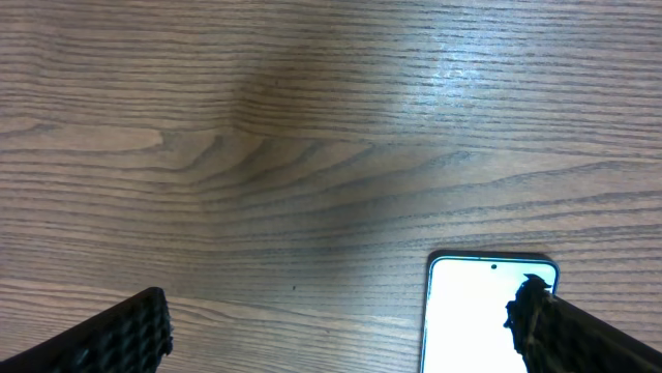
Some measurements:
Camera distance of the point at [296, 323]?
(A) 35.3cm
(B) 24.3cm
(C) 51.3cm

(B)

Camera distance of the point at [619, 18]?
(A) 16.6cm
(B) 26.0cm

(A)

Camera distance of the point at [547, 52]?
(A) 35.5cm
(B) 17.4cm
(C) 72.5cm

(B)

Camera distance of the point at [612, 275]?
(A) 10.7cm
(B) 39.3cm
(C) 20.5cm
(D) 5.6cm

(C)

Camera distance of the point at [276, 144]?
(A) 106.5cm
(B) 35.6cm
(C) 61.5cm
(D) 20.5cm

(D)

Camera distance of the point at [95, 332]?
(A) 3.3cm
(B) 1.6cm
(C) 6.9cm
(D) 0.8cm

(C)

